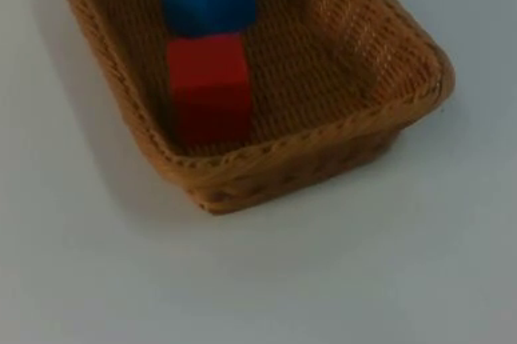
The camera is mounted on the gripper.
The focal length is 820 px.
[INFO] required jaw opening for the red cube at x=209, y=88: 5.0 cm.
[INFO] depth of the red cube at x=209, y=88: 50.5 cm.
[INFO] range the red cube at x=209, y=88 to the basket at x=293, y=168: 7.3 cm.
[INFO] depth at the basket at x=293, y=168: 49.2 cm.
